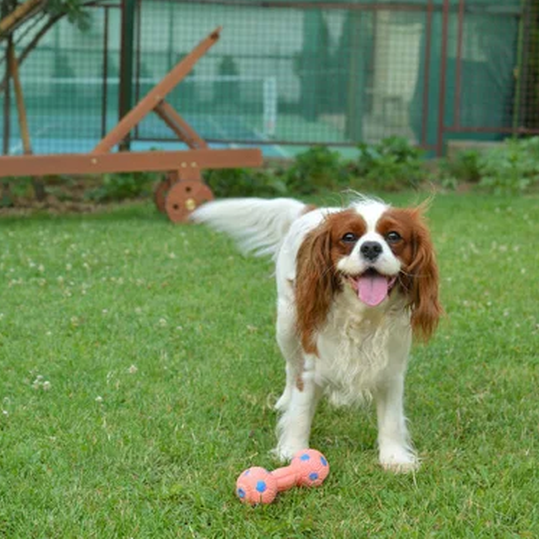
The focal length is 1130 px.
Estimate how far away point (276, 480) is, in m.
3.521
